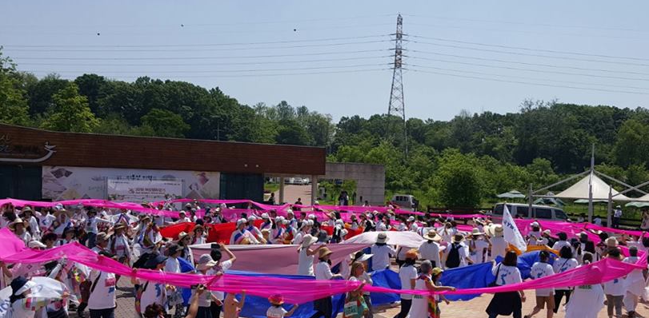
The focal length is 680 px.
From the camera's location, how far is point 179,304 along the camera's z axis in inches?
434

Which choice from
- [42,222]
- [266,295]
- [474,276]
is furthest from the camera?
[42,222]

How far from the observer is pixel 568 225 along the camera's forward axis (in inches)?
887

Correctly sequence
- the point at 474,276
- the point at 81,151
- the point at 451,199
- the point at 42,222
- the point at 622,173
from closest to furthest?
1. the point at 474,276
2. the point at 42,222
3. the point at 81,151
4. the point at 451,199
5. the point at 622,173

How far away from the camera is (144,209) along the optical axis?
24.3 m

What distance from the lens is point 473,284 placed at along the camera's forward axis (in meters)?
13.7

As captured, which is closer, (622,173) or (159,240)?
(159,240)

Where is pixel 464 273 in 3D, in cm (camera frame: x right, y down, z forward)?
(284, 233, 1372)

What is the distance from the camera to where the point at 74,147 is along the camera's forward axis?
36.4m

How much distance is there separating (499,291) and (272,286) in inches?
153

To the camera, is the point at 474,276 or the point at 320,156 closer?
the point at 474,276

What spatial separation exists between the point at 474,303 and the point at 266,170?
26122mm

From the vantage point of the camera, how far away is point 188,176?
38830 mm

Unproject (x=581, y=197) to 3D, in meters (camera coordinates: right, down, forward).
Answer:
(12.24, 1.85, 32.19)

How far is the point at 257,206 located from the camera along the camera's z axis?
30.6 meters

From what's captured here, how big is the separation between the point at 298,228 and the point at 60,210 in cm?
680

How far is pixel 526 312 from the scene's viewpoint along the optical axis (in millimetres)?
14545

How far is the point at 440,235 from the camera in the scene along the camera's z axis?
18955 mm

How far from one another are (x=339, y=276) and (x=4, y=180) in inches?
1163

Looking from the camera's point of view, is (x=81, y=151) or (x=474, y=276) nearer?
(x=474, y=276)

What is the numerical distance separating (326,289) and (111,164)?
95.7 ft

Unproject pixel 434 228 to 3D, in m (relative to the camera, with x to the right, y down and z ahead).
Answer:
(3.22, 2.04, 19.71)

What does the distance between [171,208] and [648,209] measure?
36822mm
